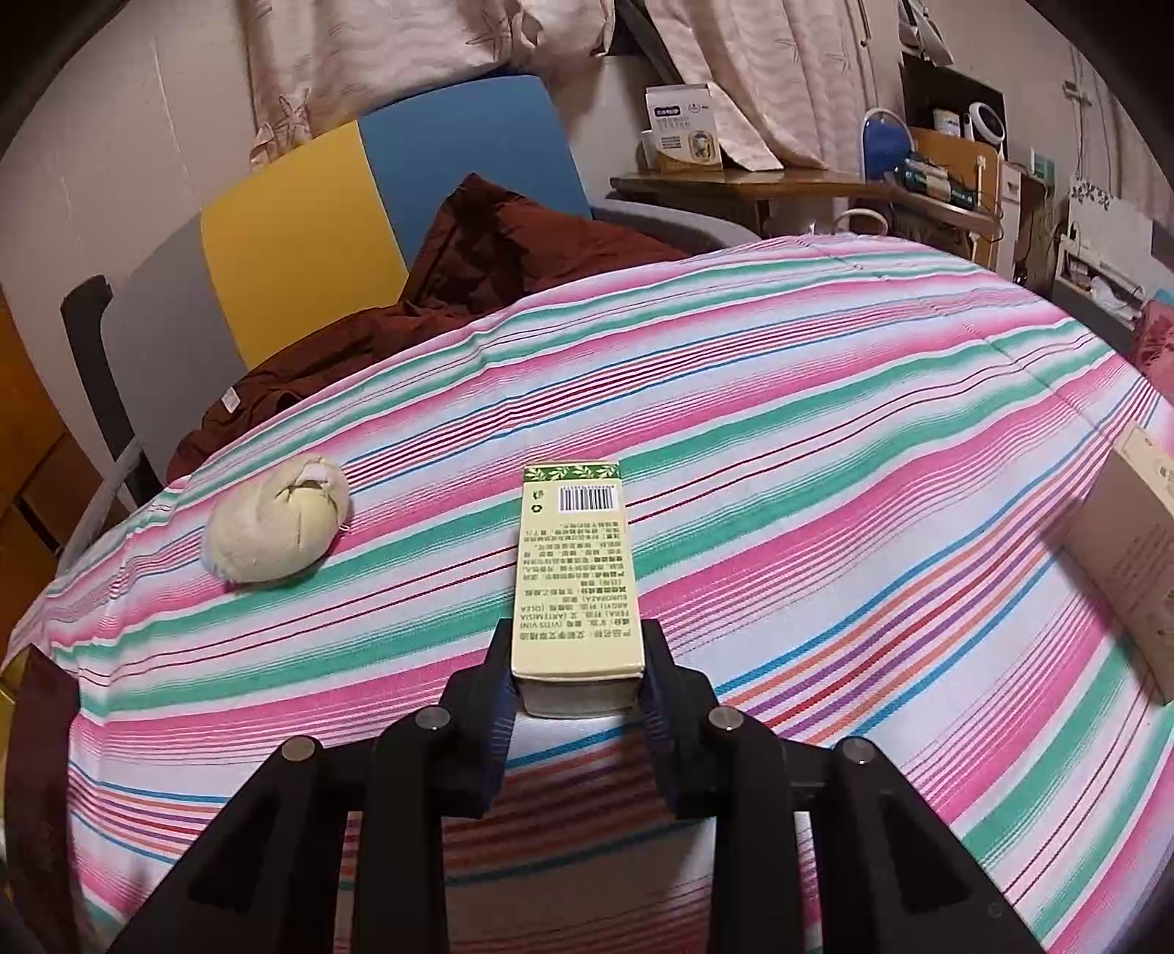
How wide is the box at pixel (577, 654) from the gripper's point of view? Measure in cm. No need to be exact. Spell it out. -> three centimetres
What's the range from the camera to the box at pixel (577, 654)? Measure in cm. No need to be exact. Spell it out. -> ten centimetres
